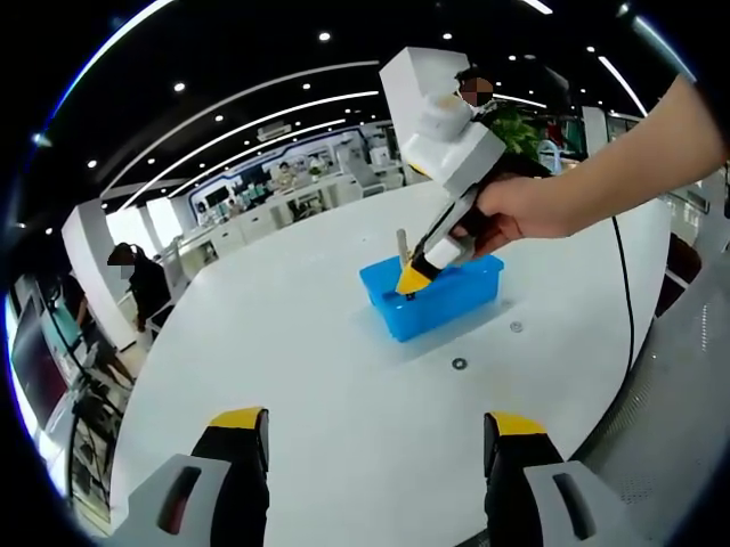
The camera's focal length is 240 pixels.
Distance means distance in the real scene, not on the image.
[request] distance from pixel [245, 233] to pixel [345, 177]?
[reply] roughly 1.3 m
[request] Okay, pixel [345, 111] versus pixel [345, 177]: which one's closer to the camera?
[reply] pixel [345, 177]
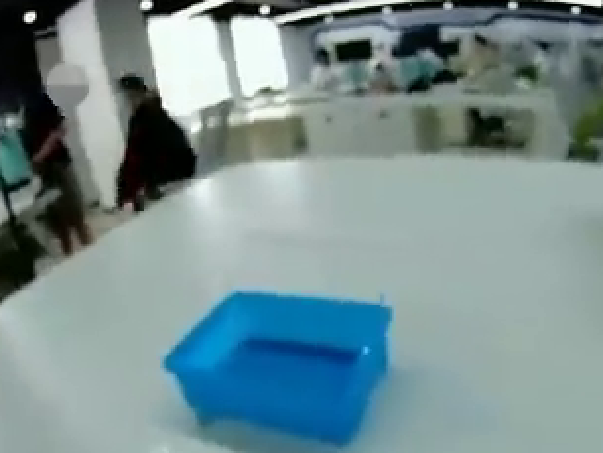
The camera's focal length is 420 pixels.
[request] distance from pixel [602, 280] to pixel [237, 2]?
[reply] roughly 5.8 m
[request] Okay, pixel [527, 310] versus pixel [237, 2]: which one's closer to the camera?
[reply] pixel [527, 310]
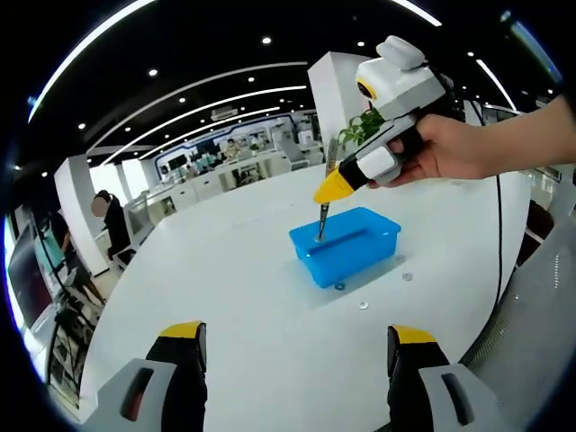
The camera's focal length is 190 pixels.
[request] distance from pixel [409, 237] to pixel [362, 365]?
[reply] roughly 0.3 m
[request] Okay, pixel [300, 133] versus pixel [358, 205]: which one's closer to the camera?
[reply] pixel [358, 205]
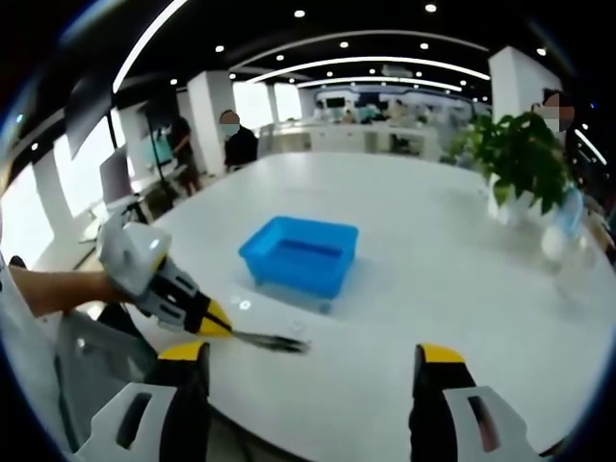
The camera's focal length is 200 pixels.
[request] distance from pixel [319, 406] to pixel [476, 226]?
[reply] roughly 0.5 m
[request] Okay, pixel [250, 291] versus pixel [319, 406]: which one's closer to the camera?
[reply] pixel [319, 406]
